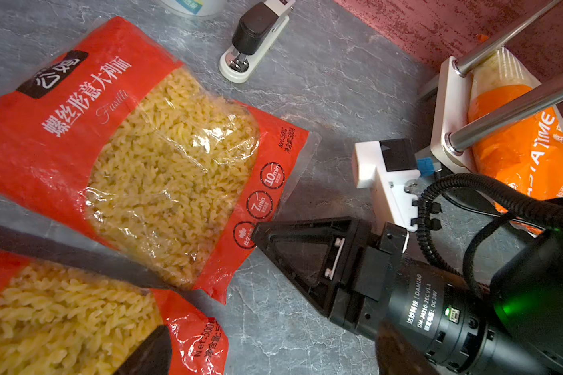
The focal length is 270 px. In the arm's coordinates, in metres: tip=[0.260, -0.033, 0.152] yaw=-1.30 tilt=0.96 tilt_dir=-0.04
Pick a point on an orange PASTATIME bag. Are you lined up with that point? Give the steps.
Orange PASTATIME bag: pixel (530, 156)
Where the gripper would land, going straight down: (208, 329)
Error right in the picture ≈ 0.345 m
Error up in the picture ≈ 0.164 m
Picture right, in the arm's axes = (cos(yaw), sin(yaw)) = (cos(-1.30), sin(-1.30)) = (0.267, -0.964)
Picture up, in the arm's axes = (-sin(yaw), cos(yaw)) = (0.964, 0.267)
Move = error right × picture right + error up × picture up = 0.345 × (0.267, -0.964) + 0.164 × (0.964, 0.267) = (0.250, -0.289) m
New position = tip + move = (0.260, -0.033) + (0.250, -0.289) = (0.510, -0.322) m
Length of the move = √(0.250² + (-0.289)²) = 0.382 m
Lined up (within 0.02 m)? 0.382 ≥ 0.02, so no
